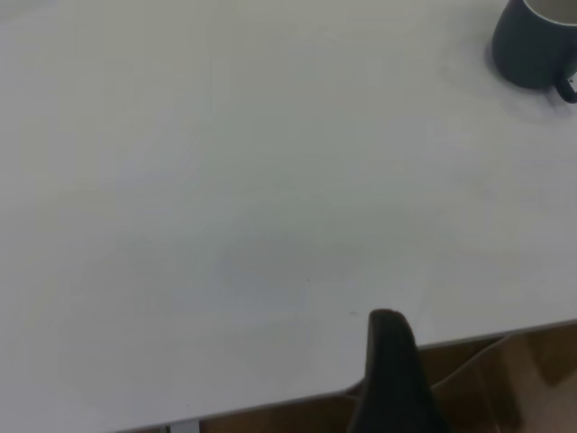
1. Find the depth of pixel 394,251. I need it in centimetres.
49.4 centimeters
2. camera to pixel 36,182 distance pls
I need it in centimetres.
53.1 centimeters
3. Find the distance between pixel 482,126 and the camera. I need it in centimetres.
55.3 centimeters
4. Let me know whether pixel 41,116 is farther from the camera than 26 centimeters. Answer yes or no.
Yes
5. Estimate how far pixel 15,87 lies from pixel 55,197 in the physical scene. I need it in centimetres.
14.8 centimeters
